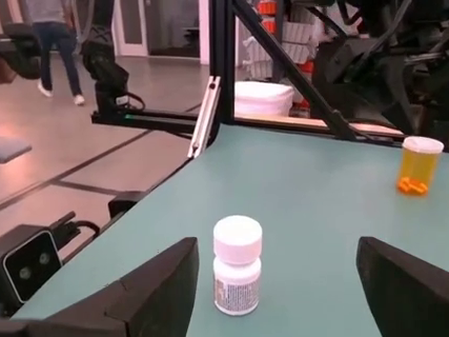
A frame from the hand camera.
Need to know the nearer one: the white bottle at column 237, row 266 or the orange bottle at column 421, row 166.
the white bottle
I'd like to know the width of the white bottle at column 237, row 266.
1.3 in
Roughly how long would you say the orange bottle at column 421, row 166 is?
2.9 in
